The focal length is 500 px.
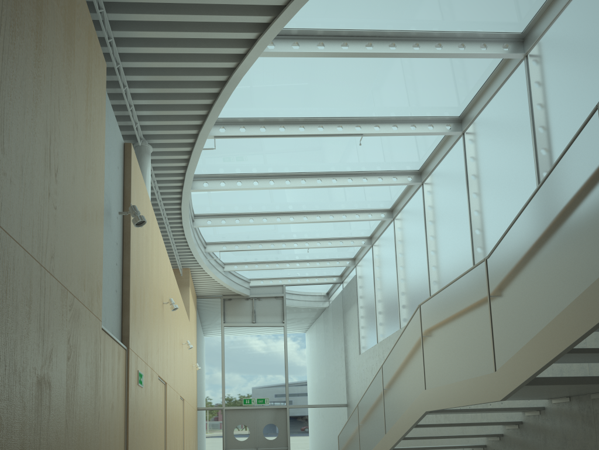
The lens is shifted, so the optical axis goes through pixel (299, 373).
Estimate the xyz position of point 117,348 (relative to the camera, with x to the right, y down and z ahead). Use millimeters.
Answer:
(-1573, -216, 4290)

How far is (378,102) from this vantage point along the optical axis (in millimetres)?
7336

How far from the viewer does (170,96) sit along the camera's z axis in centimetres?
606

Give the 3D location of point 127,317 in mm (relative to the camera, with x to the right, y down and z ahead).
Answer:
(-1627, -531, 4711)

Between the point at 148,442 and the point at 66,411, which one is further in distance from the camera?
the point at 148,442

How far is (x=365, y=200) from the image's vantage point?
35.3 feet

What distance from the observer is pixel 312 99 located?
711 centimetres

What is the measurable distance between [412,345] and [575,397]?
187 centimetres

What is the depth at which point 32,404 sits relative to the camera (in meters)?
2.32

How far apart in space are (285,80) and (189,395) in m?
7.35

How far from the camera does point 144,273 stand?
5579mm

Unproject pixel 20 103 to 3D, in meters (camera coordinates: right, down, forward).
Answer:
(-1.25, -1.21, 2.23)

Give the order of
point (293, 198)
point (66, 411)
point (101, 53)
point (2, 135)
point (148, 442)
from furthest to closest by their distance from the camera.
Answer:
point (293, 198) → point (148, 442) → point (101, 53) → point (66, 411) → point (2, 135)

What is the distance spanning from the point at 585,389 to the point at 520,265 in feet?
5.25

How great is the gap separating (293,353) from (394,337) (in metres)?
5.11

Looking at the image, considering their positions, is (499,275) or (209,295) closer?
(499,275)

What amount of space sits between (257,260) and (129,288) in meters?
9.68

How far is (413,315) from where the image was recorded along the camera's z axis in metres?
6.02

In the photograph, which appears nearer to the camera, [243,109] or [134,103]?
[134,103]

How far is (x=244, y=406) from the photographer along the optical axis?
15388 millimetres

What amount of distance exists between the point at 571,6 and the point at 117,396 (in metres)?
6.36

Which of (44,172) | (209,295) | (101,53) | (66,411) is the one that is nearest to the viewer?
(44,172)

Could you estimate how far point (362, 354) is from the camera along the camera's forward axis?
45.8ft
